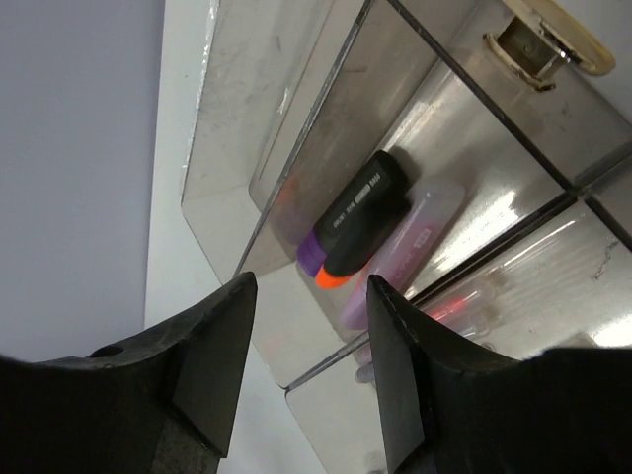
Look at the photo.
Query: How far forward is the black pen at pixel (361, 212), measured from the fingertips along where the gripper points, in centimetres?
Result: 5.7 cm
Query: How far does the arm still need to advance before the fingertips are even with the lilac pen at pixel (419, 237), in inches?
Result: 1.6 in
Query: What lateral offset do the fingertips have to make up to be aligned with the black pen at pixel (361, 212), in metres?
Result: right 0.024 m
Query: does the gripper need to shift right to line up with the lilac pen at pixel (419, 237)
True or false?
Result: true
